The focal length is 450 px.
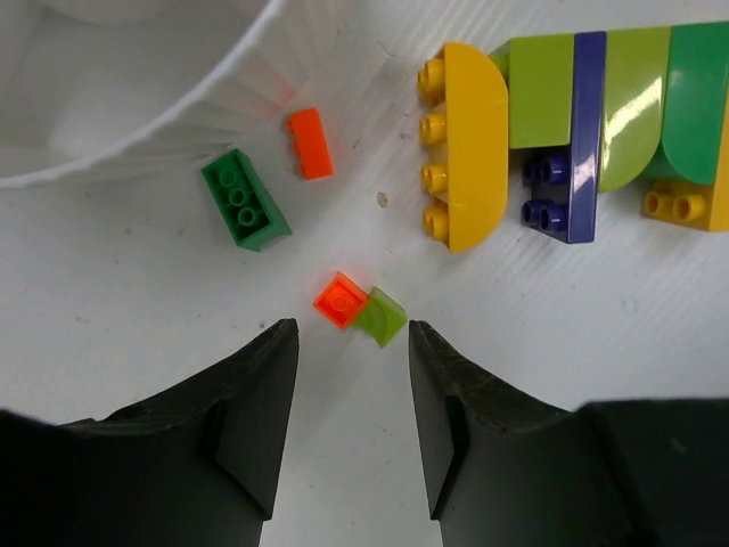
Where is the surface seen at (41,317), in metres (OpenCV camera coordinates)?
(-0.133, 0.015, 0.179)

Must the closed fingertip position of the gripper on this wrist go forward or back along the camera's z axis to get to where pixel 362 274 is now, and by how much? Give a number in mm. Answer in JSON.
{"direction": "forward", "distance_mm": 29}

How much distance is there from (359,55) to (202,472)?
0.142m

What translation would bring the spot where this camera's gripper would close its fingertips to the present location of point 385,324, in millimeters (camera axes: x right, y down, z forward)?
(13, 1, 24)

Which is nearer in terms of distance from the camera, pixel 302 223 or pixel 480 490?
pixel 480 490

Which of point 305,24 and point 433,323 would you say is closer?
point 305,24

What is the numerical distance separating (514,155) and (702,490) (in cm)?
15.2

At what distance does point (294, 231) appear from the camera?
0.173m

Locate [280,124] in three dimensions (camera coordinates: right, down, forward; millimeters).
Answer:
(-32, -56, 162)

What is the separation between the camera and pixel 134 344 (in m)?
0.184

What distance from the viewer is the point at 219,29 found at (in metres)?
0.153

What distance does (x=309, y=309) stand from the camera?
18.1 centimetres

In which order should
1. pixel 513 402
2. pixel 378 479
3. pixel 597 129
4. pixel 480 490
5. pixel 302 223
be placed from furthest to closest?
pixel 378 479
pixel 302 223
pixel 597 129
pixel 513 402
pixel 480 490

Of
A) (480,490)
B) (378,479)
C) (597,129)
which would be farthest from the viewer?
(378,479)

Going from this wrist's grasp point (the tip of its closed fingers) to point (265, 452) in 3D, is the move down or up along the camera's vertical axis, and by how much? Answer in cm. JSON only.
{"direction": "down", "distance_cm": 2.5}

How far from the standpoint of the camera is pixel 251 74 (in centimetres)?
8.0

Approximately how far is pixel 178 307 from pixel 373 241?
83mm

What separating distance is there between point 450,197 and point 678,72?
0.077m

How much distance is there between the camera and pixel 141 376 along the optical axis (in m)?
0.188

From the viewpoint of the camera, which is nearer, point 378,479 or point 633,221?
point 633,221

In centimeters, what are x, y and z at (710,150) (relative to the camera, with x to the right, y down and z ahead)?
(10.8, -4.1, 13.9)

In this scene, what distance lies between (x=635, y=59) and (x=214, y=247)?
0.155m

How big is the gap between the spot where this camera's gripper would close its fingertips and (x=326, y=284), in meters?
0.034

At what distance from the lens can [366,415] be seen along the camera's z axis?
0.195 metres

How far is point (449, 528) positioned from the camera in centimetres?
7.8

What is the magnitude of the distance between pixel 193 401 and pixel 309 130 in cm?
10.7

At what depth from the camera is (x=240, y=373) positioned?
0.096 metres
